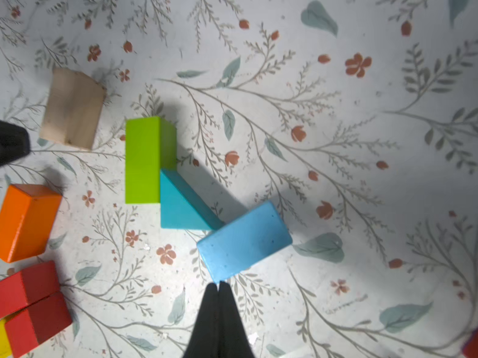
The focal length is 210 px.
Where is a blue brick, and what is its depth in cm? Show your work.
Position in the image: (256, 234)
Edge pixels: (205, 263), (282, 220)
Span in the image = sqrt((282 - 205)^2 + (263 - 220)^2) = 88 px
Physical span: about 5.6 cm
Distance = focal length * physical span / span in the image = 210 * 5.6 / 88 = 13.4 cm
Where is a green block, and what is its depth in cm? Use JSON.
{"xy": [151, 134], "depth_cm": 15.1}
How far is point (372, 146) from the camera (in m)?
0.14
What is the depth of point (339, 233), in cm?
14.5
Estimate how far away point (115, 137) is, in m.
0.19
